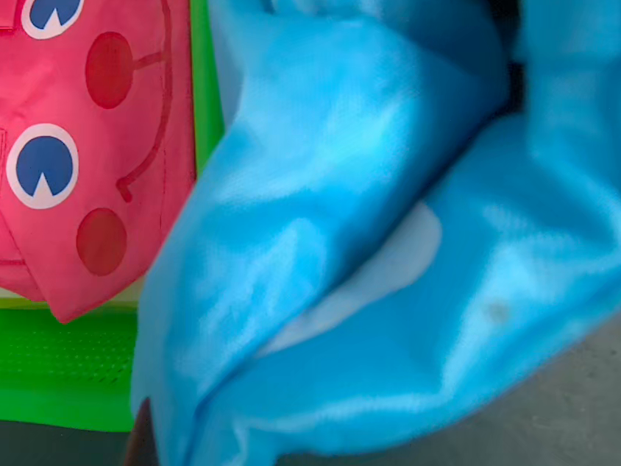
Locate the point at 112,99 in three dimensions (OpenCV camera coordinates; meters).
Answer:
(-0.107, -0.067, 0.246)

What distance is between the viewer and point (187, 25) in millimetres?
234

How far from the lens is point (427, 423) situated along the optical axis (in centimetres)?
8.0

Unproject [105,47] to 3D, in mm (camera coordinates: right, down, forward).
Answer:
(-113, -96, 249)

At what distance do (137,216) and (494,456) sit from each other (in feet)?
0.708

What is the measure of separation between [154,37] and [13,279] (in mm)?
155

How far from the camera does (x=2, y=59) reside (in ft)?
0.860

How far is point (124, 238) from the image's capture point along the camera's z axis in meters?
0.244

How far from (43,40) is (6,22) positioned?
1.32 inches

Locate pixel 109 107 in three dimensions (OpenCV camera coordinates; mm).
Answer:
(-109, -63, 247)

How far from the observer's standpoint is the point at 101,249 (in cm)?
24.7

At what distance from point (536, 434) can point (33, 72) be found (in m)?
0.326

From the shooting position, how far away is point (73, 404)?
0.785 ft

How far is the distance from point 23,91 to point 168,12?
10.4cm

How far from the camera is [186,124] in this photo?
23.3 centimetres

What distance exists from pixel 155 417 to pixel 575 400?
269mm

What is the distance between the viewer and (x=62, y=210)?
0.824 ft

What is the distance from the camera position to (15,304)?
31.3 cm
